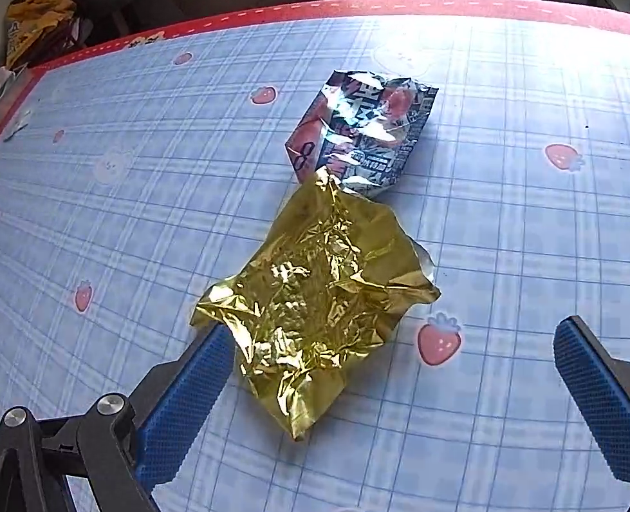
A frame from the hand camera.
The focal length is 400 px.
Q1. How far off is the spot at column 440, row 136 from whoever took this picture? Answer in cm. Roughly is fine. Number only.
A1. 28

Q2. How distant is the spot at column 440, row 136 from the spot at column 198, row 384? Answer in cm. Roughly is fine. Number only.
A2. 25

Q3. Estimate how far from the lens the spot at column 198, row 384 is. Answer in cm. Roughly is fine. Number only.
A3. 10

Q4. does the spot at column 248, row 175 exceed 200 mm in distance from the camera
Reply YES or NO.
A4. YES

